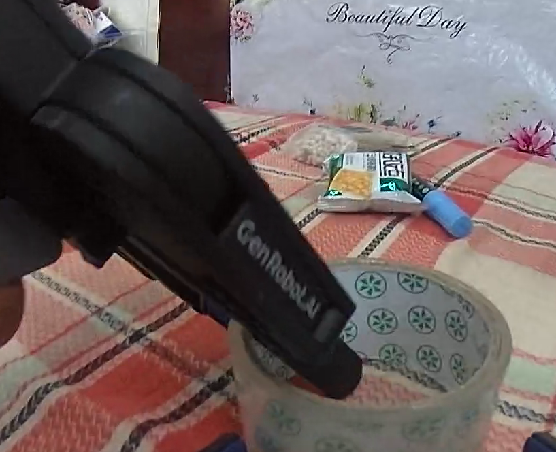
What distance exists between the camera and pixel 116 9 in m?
0.81

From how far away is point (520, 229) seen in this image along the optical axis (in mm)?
310

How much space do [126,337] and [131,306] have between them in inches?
0.96

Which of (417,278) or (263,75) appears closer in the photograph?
(417,278)

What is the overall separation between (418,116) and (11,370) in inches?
19.00

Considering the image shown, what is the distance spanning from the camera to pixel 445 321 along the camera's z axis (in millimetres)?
167

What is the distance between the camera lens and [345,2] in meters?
0.56

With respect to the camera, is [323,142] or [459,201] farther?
[323,142]

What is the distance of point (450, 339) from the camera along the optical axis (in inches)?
6.51

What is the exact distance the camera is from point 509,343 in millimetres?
128

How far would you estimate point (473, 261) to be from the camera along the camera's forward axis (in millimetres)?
267

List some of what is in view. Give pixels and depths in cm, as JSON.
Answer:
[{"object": "roll", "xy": [379, 420], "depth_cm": 10.9}, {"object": "floral cover", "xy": [420, 31], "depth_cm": 51.7}]

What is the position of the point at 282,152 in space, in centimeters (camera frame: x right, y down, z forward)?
(0.3, -6.6, 44.9)

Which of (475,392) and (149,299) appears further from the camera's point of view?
(149,299)

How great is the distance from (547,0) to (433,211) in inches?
11.91

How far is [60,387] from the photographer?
18.3 cm

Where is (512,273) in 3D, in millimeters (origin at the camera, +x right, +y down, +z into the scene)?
(126, 23, 253)

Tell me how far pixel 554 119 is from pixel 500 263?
282mm
